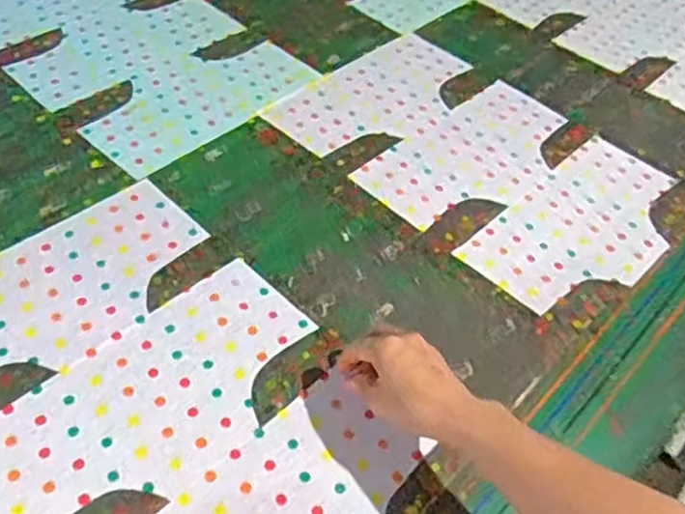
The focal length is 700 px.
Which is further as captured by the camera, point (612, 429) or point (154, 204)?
point (154, 204)

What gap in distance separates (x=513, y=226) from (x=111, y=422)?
49.1cm

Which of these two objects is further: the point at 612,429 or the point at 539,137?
the point at 539,137

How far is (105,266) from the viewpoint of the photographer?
2.378ft

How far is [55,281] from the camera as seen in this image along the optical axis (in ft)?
2.317

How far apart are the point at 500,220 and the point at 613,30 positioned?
0.527 metres

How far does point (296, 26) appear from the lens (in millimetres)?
1068

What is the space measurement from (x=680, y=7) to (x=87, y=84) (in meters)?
0.974

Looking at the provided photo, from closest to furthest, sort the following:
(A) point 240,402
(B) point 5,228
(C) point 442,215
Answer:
(A) point 240,402 → (B) point 5,228 → (C) point 442,215

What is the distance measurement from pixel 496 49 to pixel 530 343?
1.867 feet

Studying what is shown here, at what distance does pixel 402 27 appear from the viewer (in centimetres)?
111.0

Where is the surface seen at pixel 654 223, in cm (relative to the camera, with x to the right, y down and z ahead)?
(37.4, -4.0, 84.3)

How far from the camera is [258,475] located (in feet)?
1.951

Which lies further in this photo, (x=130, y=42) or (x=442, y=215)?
(x=130, y=42)

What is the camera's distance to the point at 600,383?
0.699 meters

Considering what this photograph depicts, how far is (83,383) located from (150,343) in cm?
7.0

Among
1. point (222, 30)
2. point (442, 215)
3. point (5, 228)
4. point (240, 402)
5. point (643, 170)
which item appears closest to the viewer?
point (240, 402)

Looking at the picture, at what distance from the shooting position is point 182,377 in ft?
2.132

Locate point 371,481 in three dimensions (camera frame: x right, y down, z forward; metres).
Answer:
(0.025, 0.193, 0.600)

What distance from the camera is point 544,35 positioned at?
1135 millimetres

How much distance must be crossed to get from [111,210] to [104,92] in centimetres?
22.5

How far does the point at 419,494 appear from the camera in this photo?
0.598 metres

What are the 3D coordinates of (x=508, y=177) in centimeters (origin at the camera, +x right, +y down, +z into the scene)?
(20.9, -10.1, 88.3)
